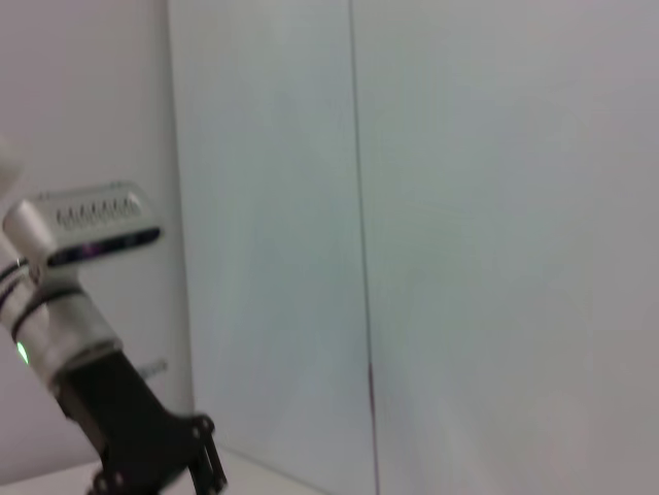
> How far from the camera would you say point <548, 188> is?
46.5 cm, roughly.
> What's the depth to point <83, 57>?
86.7 cm or so.
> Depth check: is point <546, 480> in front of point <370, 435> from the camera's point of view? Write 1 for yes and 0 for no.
1
